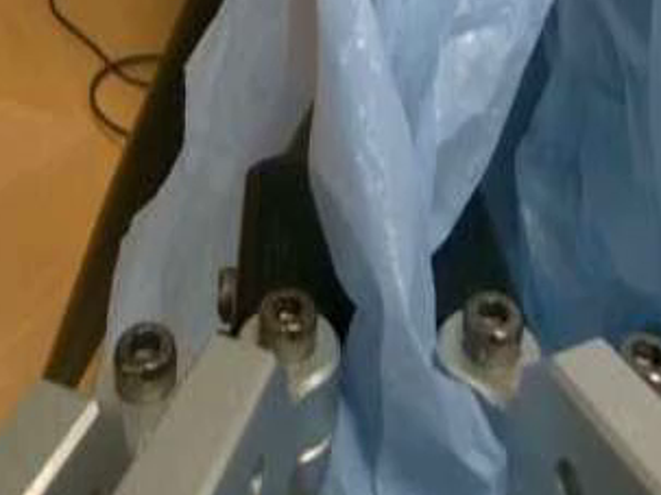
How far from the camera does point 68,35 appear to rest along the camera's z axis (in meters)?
1.026

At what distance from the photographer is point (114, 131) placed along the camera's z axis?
99.6 centimetres

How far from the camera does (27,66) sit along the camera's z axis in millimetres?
975

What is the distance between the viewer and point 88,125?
98.5 centimetres

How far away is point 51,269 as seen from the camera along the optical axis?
0.886m

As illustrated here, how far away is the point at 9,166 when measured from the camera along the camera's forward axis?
910mm

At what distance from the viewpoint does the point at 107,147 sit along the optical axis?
985 millimetres

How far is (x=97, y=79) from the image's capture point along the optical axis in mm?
1020

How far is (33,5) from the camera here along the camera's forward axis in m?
1.018
